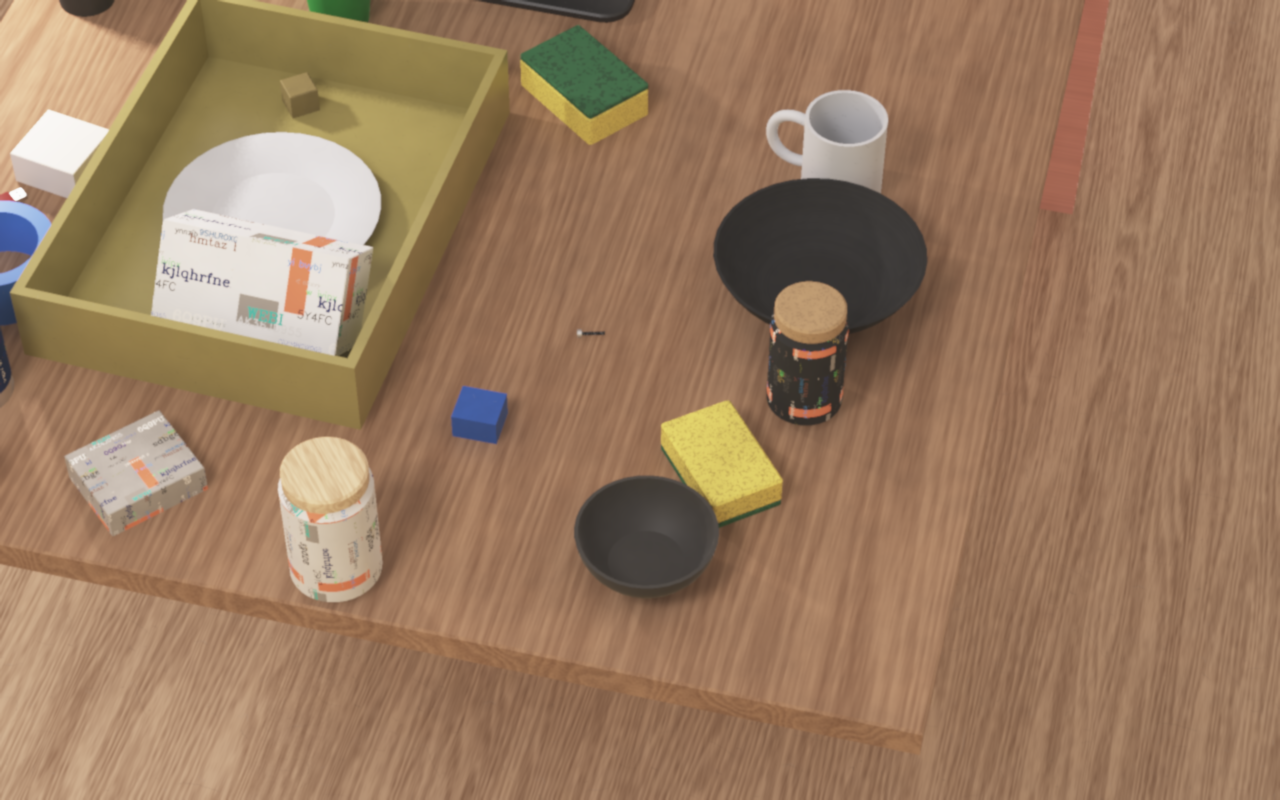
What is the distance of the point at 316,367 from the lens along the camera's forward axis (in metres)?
2.228

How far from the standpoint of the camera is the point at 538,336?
234.2 cm

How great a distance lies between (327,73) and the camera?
2.544 meters

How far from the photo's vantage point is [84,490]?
2.209 meters

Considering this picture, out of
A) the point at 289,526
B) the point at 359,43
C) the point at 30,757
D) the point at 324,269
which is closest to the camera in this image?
the point at 289,526

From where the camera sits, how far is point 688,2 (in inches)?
103.56

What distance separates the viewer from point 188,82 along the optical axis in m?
2.535

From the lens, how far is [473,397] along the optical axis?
7.427ft

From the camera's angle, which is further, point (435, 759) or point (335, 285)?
point (435, 759)

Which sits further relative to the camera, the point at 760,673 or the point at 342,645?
the point at 342,645

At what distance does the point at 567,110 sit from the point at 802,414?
1.357 ft

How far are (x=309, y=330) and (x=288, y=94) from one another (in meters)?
0.321

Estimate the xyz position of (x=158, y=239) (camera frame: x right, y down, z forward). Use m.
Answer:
(-0.420, -0.140, 2.412)

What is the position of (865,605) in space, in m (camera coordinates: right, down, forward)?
(0.176, 0.160, 2.154)

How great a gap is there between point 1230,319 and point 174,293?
163.8 cm

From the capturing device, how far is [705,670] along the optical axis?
2112 millimetres

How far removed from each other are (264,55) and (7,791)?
93.4 centimetres

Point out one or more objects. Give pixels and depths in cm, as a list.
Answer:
- bowl [646, 535]: 219.4 cm
- box [136, 473]: 220.3 cm
